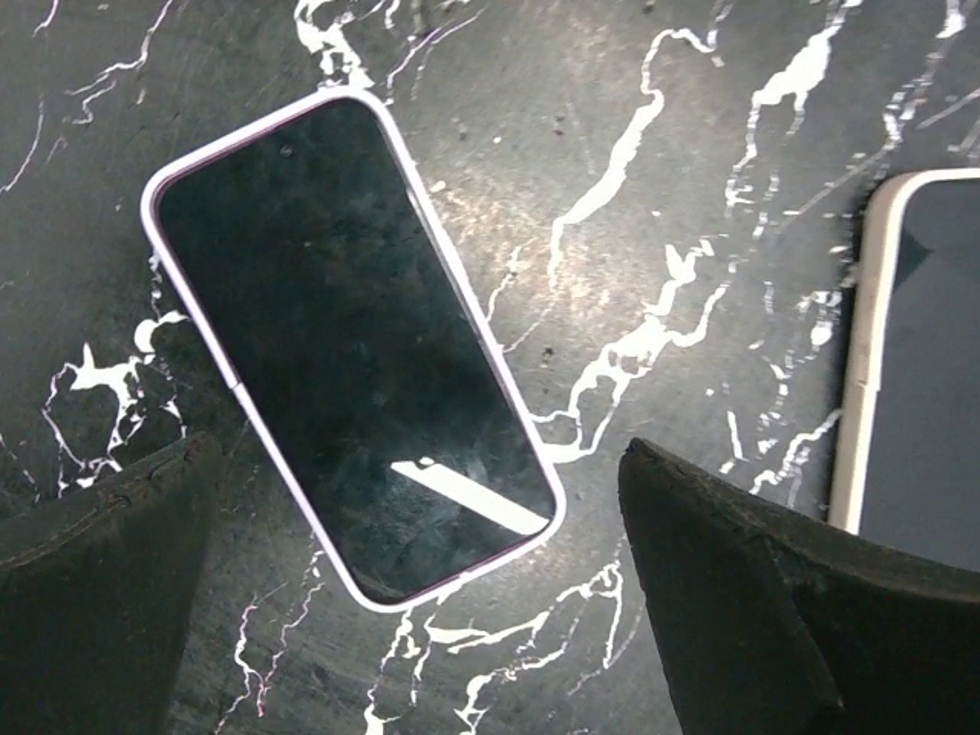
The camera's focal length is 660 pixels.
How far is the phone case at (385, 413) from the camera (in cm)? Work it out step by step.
Actual span ≈ 15.2 cm
Endpoints: (245, 126), (467, 581)
Span in the image = sqrt((467 - 245)^2 + (581 - 126)^2) = 506 px
Depth = focal length * actual span / span in the image = 660 * 15.2 / 506 = 19.8 cm
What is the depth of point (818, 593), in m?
0.074
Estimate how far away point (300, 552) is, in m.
0.217
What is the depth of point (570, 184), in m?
0.204
